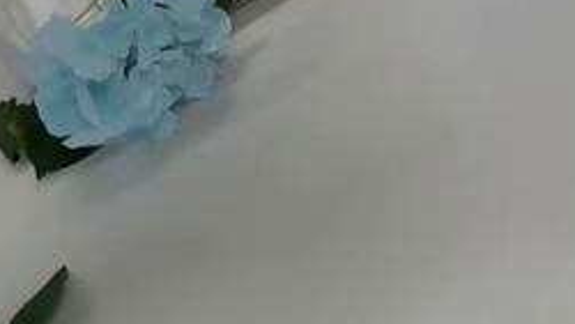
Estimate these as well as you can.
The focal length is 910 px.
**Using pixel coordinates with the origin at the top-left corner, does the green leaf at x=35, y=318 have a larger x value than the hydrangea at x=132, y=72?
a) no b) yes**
a

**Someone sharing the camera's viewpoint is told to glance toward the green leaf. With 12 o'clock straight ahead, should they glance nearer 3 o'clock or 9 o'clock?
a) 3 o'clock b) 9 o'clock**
b

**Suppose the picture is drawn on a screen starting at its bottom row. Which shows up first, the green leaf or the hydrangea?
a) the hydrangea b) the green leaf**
b

